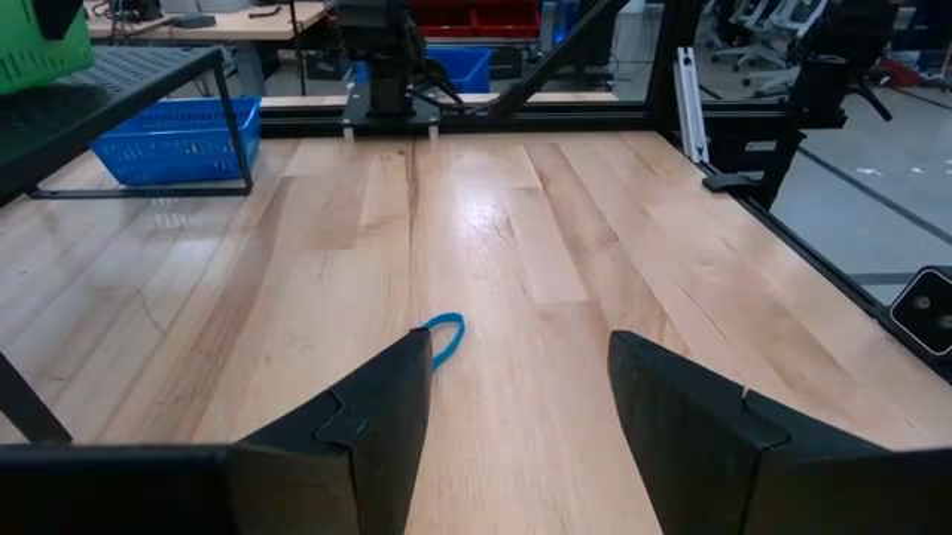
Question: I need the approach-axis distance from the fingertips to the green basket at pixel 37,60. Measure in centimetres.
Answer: 20.7 centimetres.

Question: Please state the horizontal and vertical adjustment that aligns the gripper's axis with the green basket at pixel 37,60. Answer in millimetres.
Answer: 269 millimetres to the left and 77 millimetres up.

